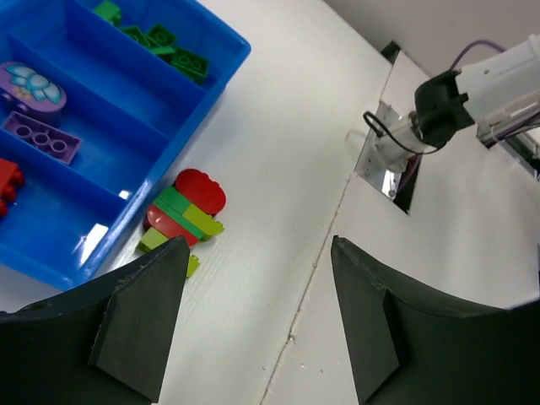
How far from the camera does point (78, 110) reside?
35.9 centimetres

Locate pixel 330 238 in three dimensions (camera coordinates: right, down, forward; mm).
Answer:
(81, 51, 472)

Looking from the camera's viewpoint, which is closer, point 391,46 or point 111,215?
point 111,215

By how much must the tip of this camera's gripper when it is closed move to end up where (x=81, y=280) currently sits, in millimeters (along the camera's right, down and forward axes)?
(-137, 40, 96)

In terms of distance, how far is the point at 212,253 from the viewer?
38.9 centimetres

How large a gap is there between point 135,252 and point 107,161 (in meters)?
0.11

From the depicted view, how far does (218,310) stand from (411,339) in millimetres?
329

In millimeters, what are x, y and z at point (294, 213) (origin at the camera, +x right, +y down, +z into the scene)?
(29, 14, 464)

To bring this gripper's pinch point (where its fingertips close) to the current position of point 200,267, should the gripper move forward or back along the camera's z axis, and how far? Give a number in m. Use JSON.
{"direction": "forward", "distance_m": 0.227}

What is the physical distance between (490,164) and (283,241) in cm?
62.4

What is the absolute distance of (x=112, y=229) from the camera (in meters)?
0.27

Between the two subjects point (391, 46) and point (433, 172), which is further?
point (391, 46)

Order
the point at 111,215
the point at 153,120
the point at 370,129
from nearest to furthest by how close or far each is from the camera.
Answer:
1. the point at 111,215
2. the point at 153,120
3. the point at 370,129

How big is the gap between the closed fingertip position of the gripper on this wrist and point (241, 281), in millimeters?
258

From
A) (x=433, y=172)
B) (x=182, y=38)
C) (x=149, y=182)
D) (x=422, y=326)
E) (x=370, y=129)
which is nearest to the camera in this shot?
(x=422, y=326)

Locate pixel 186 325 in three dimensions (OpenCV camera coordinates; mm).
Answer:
(-92, 130, 348)

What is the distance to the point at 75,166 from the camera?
34.5cm

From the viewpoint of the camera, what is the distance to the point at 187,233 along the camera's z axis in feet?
1.16

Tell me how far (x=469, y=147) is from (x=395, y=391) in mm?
822

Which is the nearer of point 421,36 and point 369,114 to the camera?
point 369,114

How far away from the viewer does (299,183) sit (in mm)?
487

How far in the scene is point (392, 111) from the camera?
0.66m

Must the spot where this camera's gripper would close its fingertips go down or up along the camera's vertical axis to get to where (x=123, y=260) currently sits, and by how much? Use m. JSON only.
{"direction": "down", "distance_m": 0.041}

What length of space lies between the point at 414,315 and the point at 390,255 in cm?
48.3

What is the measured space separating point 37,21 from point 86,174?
16.0 cm

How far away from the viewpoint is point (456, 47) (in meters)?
0.71

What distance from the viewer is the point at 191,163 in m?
0.42
